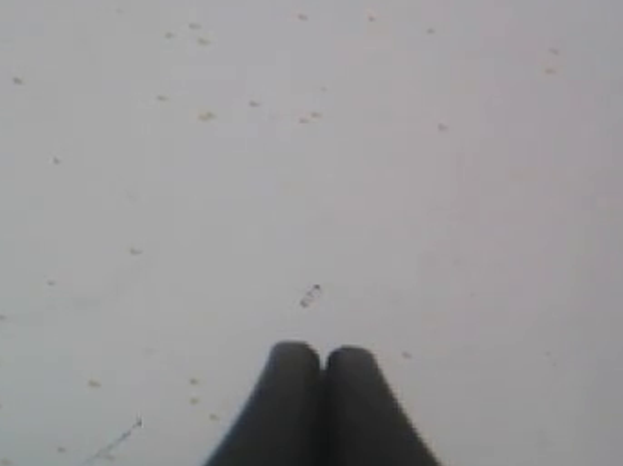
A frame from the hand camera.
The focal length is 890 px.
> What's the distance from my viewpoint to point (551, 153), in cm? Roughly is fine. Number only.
27
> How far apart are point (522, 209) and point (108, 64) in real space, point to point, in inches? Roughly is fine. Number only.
5
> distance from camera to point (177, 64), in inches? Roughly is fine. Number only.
11
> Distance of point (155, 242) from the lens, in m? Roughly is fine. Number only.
0.26
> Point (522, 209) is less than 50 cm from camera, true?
Yes
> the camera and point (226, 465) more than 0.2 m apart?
No
